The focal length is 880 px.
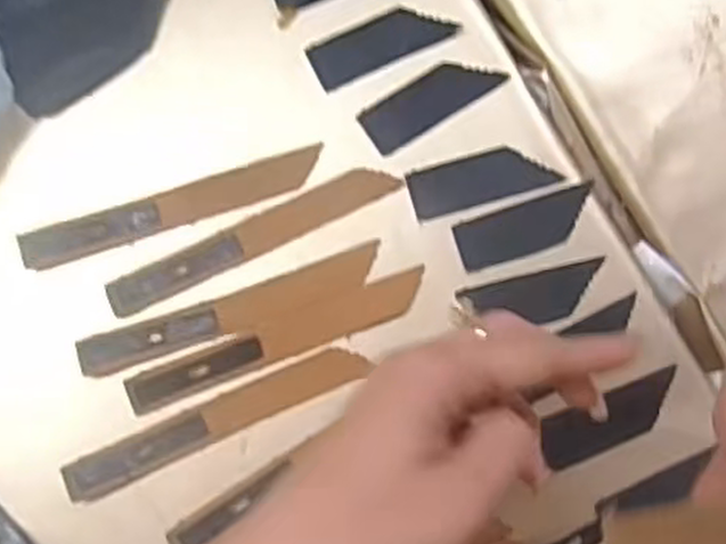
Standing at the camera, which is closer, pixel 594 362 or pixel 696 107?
pixel 594 362

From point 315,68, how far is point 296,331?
116 mm

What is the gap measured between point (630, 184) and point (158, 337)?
0.214 metres

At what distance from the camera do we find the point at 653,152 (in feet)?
1.248

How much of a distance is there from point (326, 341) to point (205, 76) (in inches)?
5.04

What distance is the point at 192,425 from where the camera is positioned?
1.254ft

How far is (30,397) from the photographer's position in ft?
1.266

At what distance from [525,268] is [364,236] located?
0.072 m

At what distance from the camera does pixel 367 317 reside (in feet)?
1.254

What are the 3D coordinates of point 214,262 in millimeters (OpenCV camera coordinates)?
(-61, -4, 390)

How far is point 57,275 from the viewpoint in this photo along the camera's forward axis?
15.41 inches

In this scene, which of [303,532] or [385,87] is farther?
[385,87]

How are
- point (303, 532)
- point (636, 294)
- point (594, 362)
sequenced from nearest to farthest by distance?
1. point (303, 532)
2. point (594, 362)
3. point (636, 294)

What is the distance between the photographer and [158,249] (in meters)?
0.392

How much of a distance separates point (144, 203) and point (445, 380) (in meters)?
0.177

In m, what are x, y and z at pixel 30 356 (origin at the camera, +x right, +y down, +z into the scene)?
(-0.134, 0.034, 0.387)

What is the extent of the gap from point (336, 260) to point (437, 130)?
73mm

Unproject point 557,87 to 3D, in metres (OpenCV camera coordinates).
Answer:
(0.088, -0.084, 0.389)

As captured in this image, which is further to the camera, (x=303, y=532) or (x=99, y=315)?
(x=99, y=315)

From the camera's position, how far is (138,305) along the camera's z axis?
1.274ft

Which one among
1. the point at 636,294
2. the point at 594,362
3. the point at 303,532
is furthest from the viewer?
the point at 636,294

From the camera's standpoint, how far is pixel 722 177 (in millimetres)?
377

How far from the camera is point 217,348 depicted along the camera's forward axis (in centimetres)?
38.5
